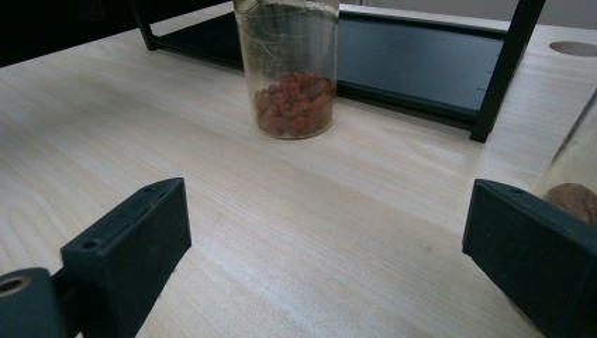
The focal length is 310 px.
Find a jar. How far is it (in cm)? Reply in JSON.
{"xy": [286, 27], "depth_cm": 17.9}
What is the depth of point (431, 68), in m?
0.283
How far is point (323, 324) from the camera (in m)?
0.123
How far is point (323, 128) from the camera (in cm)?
22.6
